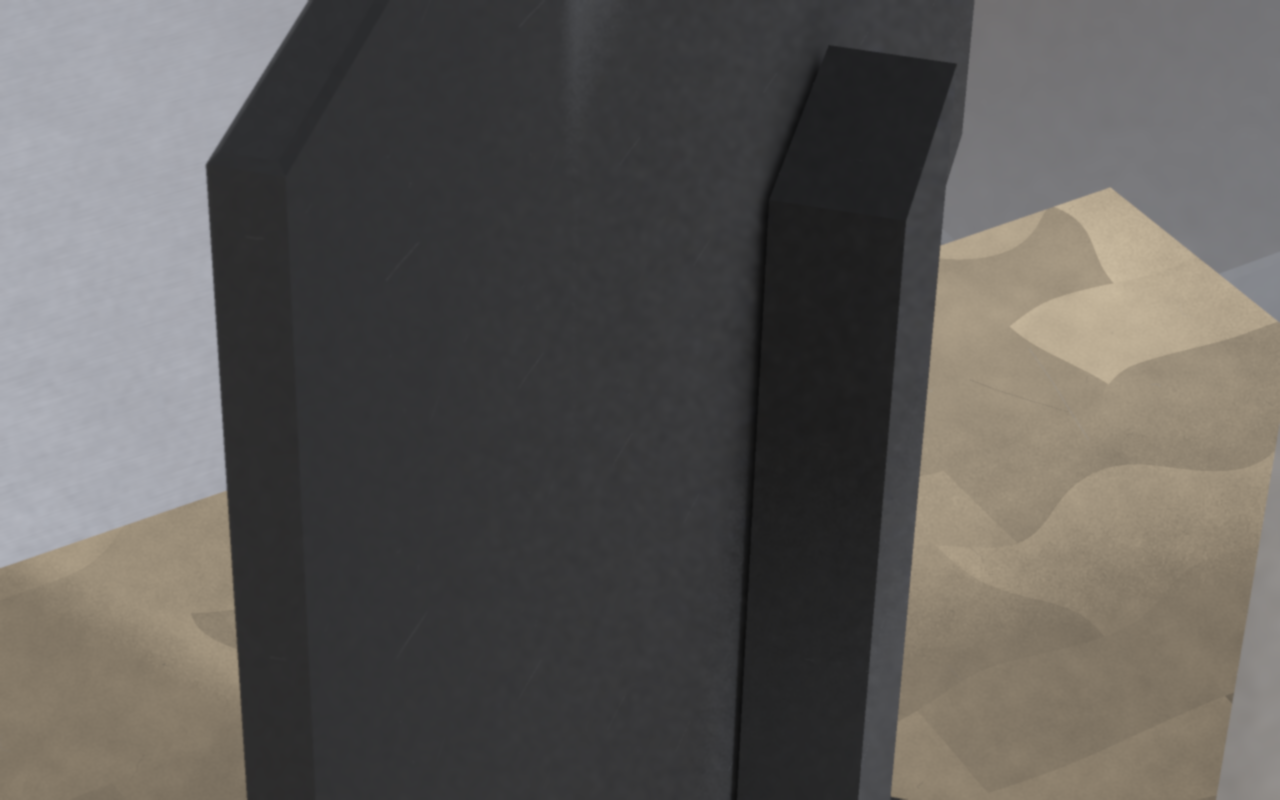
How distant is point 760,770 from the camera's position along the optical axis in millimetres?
706

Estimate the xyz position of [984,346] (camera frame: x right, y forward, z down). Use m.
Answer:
(0.106, 1.061, -0.016)

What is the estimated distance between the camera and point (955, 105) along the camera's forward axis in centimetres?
93.4

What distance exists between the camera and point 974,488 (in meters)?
1.005

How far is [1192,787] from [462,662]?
502 mm

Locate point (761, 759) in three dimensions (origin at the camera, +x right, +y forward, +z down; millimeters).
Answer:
(25, 704, 73)

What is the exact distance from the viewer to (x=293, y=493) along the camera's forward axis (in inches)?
13.86

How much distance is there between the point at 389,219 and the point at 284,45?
30 millimetres

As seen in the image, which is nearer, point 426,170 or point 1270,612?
point 426,170

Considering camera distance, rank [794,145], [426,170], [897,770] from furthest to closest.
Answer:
[897,770]
[794,145]
[426,170]

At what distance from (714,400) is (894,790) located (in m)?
0.319

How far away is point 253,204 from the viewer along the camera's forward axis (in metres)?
0.331

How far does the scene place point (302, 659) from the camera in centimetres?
36.6

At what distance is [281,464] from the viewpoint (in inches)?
13.78

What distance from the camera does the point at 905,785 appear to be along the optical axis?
90.6cm

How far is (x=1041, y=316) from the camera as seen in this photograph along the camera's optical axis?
1.074 m

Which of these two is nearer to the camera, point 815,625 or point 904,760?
point 815,625

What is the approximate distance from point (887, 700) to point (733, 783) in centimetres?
4.1

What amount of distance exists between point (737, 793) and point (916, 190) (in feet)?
0.489

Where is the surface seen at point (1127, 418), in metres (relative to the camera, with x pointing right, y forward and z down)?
(0.146, 1.033, 0.006)

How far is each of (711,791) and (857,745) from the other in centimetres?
3.3

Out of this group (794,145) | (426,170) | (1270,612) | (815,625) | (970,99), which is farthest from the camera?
(970,99)

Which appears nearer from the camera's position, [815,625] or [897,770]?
[815,625]
